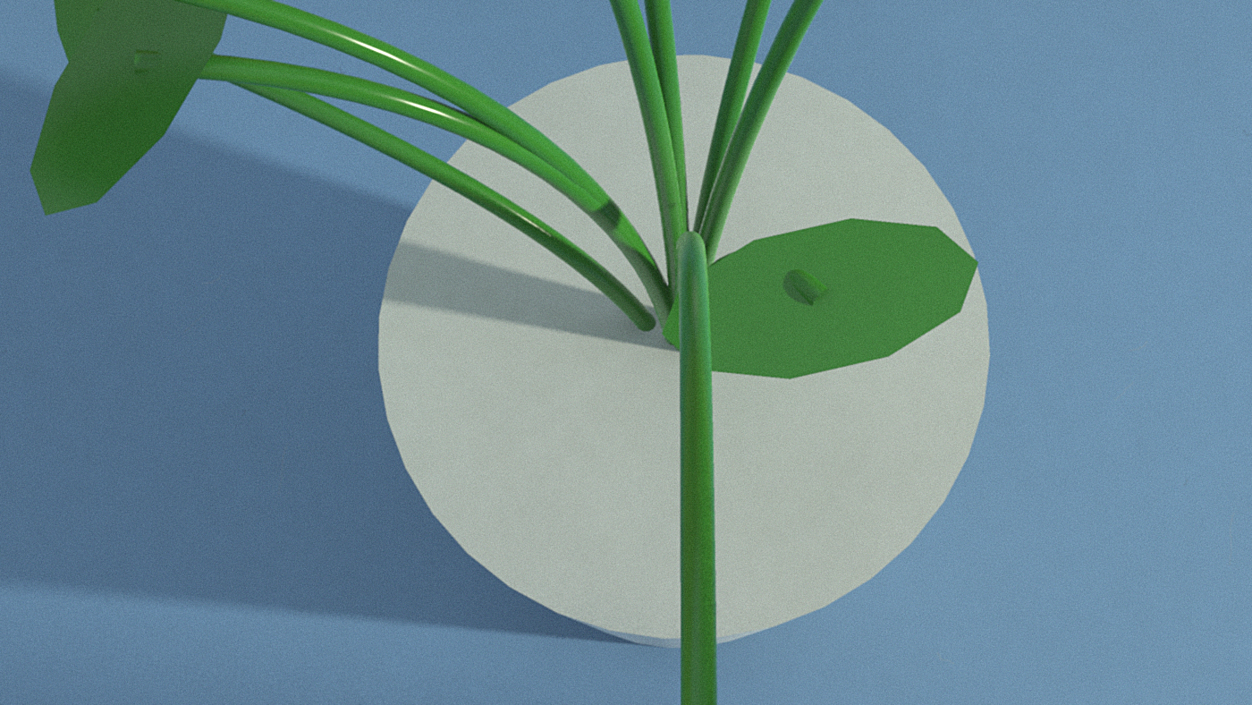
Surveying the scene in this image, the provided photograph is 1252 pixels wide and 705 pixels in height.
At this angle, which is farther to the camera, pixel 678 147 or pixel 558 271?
pixel 558 271

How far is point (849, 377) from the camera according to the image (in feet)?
1.654

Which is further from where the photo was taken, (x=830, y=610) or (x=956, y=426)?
(x=830, y=610)

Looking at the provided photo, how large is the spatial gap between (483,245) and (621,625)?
8.3 cm

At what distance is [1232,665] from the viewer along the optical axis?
0.597 m

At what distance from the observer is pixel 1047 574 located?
0.604 m

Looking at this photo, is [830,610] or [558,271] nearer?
[558,271]

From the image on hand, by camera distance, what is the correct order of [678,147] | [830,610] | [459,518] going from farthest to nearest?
[830,610]
[459,518]
[678,147]

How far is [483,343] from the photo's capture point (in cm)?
50.7

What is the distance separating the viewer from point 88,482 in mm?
613

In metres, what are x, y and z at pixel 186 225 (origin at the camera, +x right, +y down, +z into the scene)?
(-0.109, -0.032, 0.632)

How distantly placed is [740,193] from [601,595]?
0.287 ft

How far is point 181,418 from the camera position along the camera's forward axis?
618mm

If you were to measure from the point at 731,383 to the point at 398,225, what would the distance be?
154 millimetres

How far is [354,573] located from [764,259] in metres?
0.218

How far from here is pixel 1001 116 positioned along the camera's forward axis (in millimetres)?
638

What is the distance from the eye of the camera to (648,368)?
50.5 centimetres

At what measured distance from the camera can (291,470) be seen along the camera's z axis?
0.614 m

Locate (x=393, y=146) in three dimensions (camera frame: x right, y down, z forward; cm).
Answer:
(-4.3, -3.8, 46.6)

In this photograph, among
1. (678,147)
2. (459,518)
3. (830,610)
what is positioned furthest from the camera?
(830,610)

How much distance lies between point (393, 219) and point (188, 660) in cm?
12.0

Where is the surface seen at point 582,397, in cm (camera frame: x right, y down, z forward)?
(-0.9, 0.9, 50.4)
